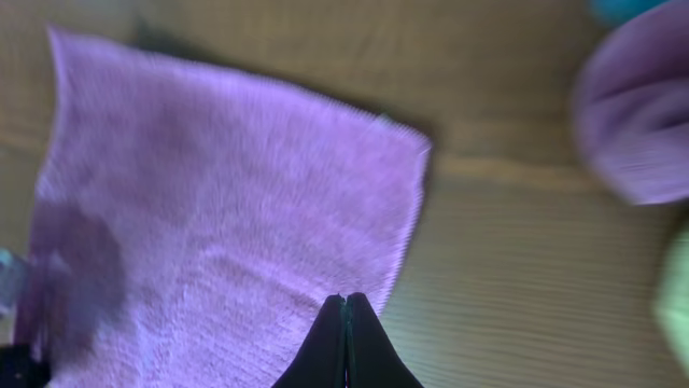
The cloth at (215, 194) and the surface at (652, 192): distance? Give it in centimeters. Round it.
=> About 27 cm
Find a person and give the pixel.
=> I don't see any person in this image.
